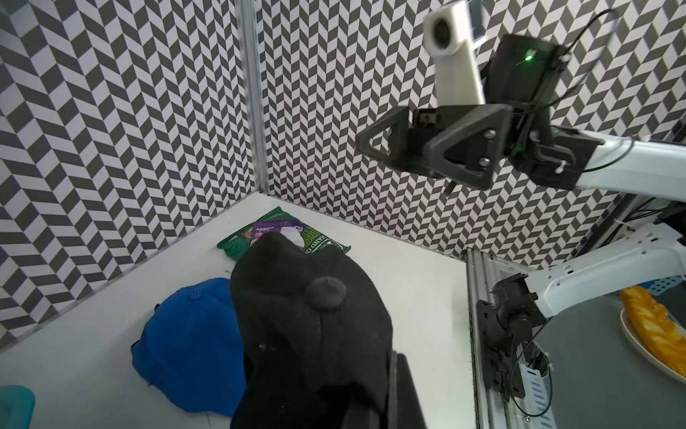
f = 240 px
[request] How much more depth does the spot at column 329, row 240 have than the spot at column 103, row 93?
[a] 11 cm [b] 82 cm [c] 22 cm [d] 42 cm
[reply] [c] 22 cm
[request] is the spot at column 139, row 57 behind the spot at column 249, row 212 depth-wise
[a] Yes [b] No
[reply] [b] No
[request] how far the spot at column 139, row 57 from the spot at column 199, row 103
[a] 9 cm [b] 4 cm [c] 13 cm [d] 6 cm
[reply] [c] 13 cm
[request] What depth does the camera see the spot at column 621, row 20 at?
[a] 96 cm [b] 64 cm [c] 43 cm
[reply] [c] 43 cm
